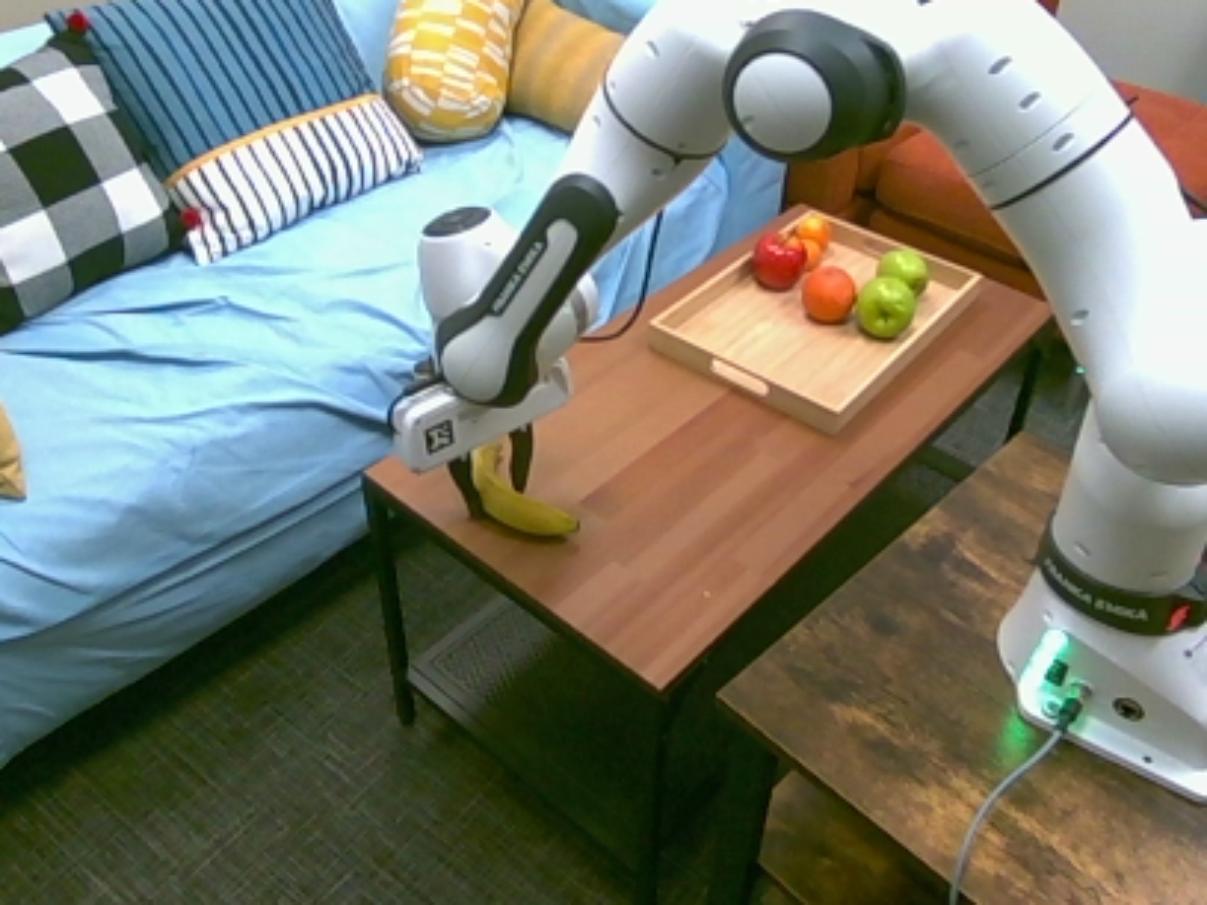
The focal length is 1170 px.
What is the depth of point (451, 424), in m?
1.190
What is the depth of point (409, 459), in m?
1.175
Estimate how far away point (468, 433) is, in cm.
120.5
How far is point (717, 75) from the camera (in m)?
0.869
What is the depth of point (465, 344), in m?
1.016
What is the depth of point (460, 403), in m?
1.183
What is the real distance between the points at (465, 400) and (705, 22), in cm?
49.1
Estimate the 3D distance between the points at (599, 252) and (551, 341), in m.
0.123
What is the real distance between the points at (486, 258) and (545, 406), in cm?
22.1
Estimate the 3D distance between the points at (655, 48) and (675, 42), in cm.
2.0
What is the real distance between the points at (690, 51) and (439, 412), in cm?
47.7
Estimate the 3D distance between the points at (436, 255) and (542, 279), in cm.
17.0
